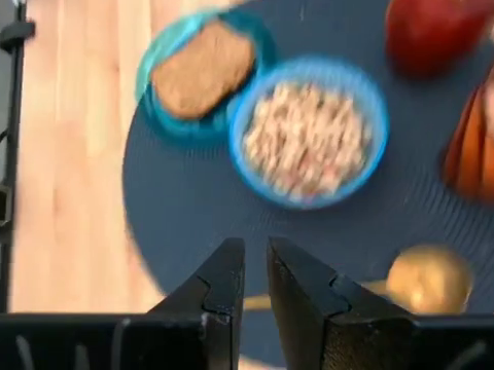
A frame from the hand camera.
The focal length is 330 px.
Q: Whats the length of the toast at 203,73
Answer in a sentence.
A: Judging from the image, the toast at 203,73 is about 0.116 m long.
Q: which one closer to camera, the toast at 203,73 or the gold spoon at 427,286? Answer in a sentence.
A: Between the gold spoon at 427,286 and the toast at 203,73, the nearer to the camera turns out to be the gold spoon.
